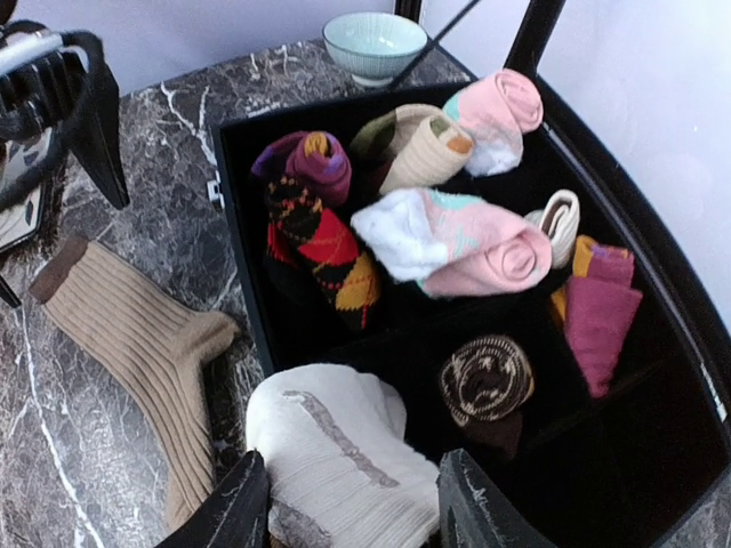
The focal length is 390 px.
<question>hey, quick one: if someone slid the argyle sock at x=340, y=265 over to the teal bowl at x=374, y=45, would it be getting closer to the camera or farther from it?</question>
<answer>farther</answer>
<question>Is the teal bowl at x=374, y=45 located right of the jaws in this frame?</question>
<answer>Yep</answer>
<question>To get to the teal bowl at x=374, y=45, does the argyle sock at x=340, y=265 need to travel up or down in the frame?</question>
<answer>up</answer>
